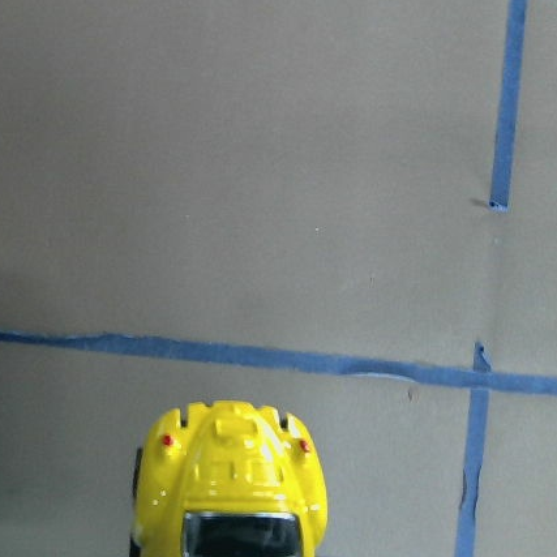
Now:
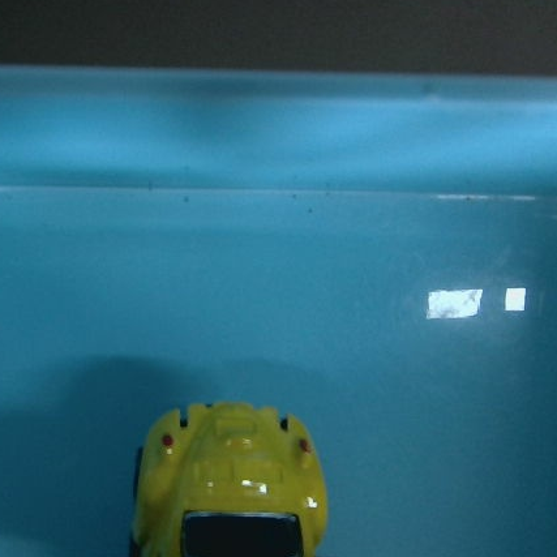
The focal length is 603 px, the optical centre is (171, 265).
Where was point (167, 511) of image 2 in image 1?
moved
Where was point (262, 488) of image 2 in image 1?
moved
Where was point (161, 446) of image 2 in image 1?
moved
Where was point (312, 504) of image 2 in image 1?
moved
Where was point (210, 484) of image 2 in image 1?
moved
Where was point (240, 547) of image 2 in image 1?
moved
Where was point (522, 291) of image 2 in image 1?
out of view
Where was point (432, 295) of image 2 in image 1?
out of view
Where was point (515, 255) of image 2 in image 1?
out of view
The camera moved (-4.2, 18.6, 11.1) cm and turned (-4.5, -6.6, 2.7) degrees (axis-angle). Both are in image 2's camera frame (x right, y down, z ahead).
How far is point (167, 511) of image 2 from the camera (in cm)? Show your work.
In image 1: it moved, so can't triangulate
Depth by eye ≈ 13.4 cm
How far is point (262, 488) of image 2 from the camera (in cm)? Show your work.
In image 1: it moved, so can't triangulate
Depth by eye ≈ 13.0 cm
